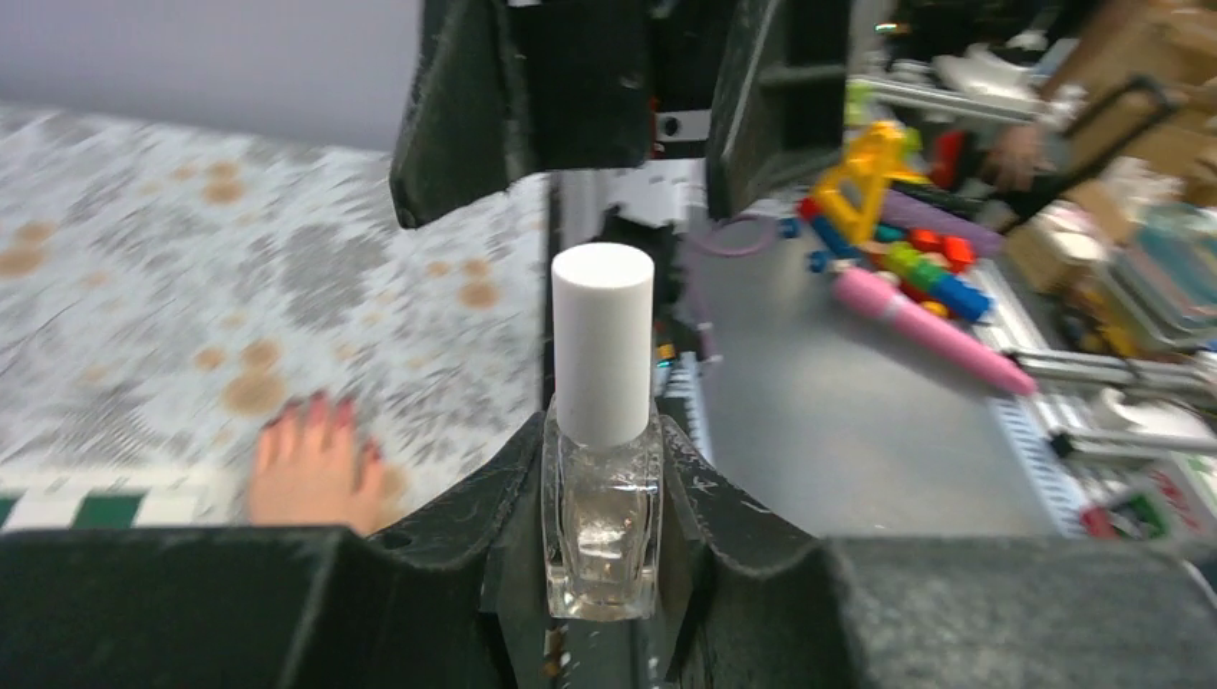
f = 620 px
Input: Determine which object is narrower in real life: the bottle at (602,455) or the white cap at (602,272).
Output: the white cap
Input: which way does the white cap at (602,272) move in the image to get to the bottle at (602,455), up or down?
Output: down
